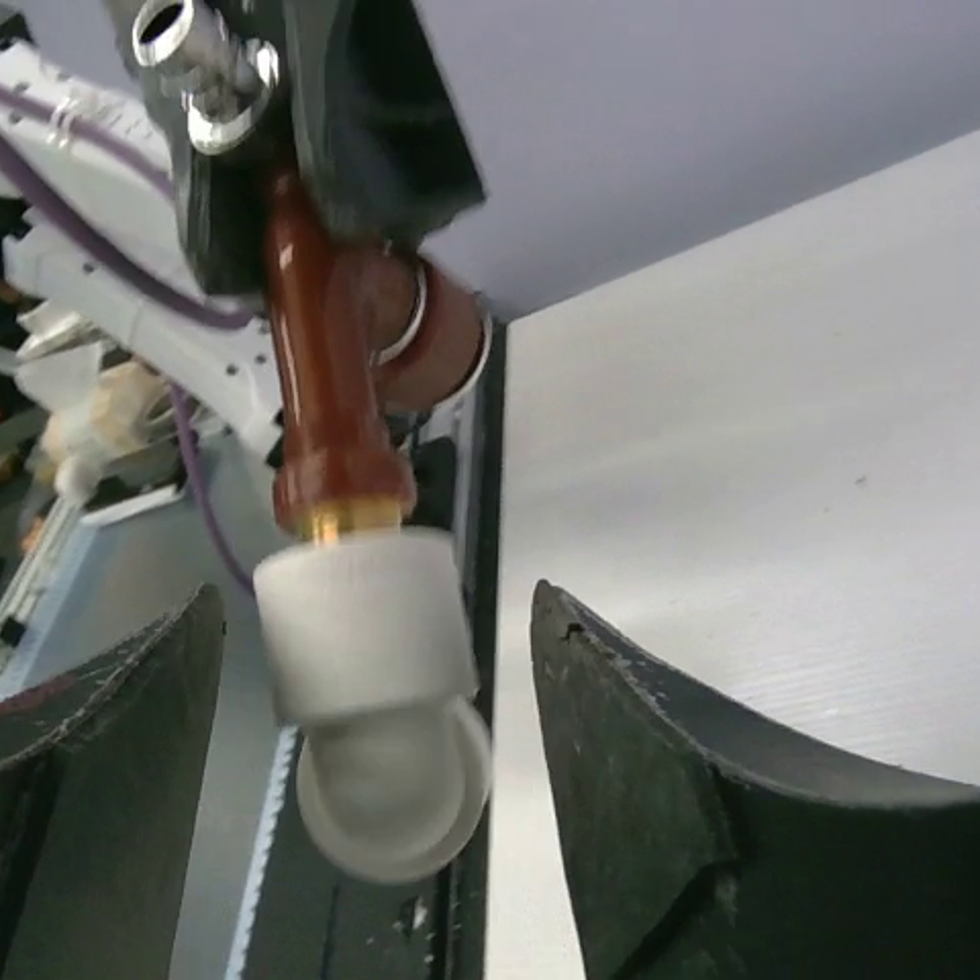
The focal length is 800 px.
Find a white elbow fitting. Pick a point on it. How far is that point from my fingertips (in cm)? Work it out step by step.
Where the fingertips would meet: at (379, 605), depth ≈ 14.9 cm
White elbow fitting: at (366, 627), depth ≈ 13.7 cm
Ahead = object depth - fingertip depth = 13.7 - 14.9 = -1.2 cm
Right of the fingertips ≈ -0.2 cm
Down from the fingertips ≈ 0.2 cm
Total distance = √(ahead² + right² + down²) = √((-1.2)² + (-0.2)² + 0.2²) = 1.2 cm
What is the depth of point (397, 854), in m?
0.14
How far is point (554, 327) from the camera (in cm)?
68.6
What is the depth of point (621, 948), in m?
0.09
